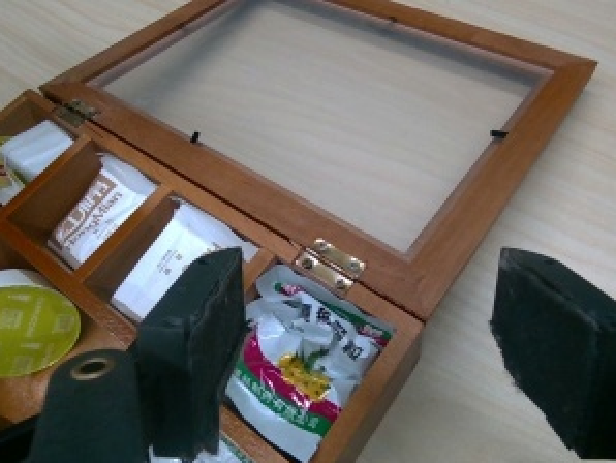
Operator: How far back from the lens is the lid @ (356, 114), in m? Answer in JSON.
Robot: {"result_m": 0.28}
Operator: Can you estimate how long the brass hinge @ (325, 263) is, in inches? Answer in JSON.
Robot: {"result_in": 1}
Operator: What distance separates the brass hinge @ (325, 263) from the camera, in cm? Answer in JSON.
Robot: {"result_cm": 18}
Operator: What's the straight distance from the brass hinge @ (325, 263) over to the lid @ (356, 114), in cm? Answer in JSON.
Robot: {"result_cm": 14}
